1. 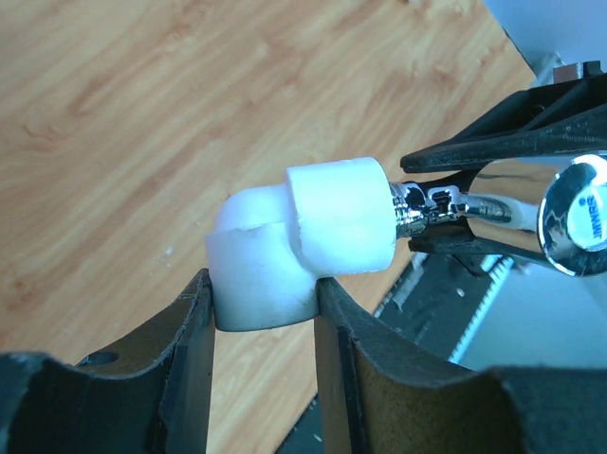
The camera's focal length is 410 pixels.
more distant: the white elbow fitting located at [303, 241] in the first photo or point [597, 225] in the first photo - The white elbow fitting located at [303, 241] in the first photo.
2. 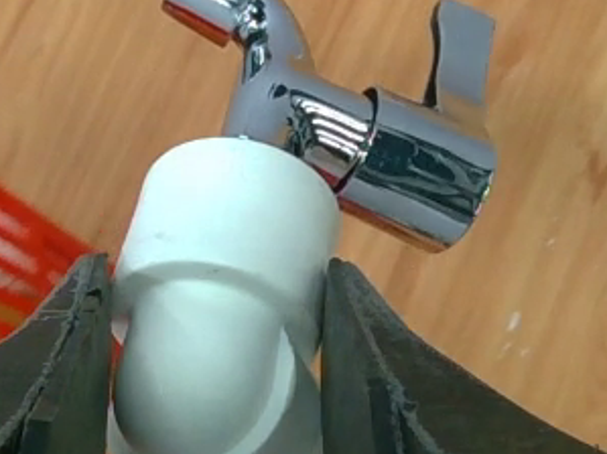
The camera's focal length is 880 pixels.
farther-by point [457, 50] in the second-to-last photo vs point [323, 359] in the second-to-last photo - 46.7 cm.
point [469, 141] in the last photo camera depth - 19.1 cm.
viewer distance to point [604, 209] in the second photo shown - 38.8 cm.
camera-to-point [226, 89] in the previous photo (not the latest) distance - 42.2 cm.
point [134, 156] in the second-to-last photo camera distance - 37.1 cm.
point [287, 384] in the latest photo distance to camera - 13.2 cm.
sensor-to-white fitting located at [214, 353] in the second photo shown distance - 12.8 cm.
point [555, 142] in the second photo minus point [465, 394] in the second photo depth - 31.0 cm.
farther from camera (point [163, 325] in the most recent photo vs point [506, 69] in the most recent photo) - Point [506, 69] in the most recent photo.
